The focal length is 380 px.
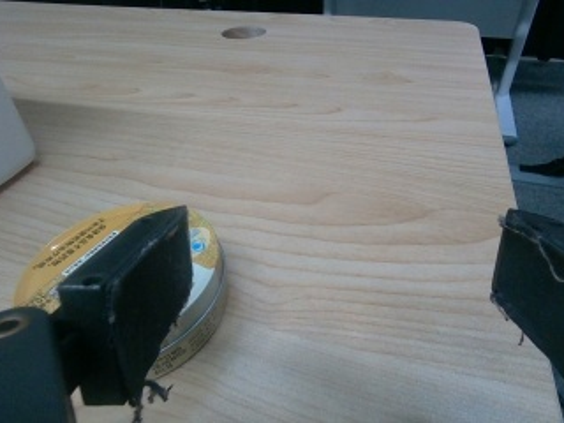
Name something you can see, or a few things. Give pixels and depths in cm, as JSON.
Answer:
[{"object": "tin", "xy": [76, 242], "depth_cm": 15.0}]

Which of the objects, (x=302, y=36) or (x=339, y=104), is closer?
(x=339, y=104)

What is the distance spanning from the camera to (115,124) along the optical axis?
10.75 inches

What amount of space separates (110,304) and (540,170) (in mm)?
1399

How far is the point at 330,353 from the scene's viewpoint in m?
0.133

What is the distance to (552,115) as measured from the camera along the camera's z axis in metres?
1.421

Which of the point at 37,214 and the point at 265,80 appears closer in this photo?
the point at 37,214

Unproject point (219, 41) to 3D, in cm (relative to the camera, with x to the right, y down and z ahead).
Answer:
(-6.5, -17.8, 40.5)

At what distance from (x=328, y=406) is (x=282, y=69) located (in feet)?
0.942

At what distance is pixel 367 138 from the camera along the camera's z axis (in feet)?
0.795

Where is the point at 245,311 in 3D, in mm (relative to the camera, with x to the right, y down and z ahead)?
(-14, 39, 149)

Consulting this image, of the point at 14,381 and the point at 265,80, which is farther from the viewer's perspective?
the point at 265,80

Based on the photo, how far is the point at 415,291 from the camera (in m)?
0.151

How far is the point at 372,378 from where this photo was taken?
126 millimetres

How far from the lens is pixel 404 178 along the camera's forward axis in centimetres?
20.7

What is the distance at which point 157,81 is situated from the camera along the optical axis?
1.079ft

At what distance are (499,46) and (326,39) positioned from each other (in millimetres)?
1583

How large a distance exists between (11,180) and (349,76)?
25.0 centimetres
